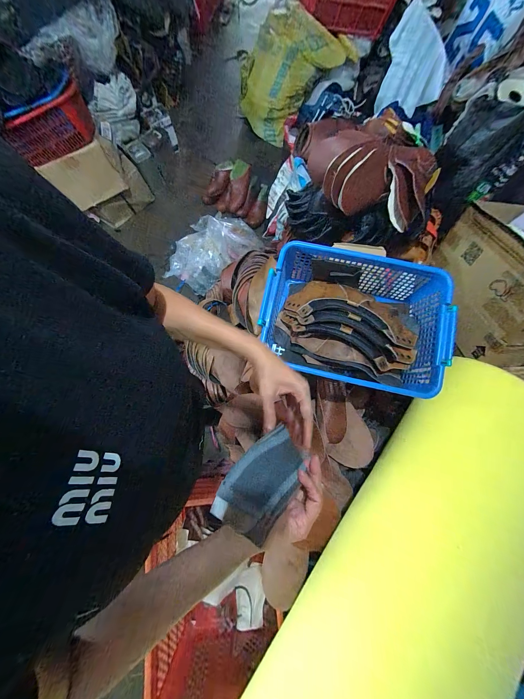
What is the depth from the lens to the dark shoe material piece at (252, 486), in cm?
32.4
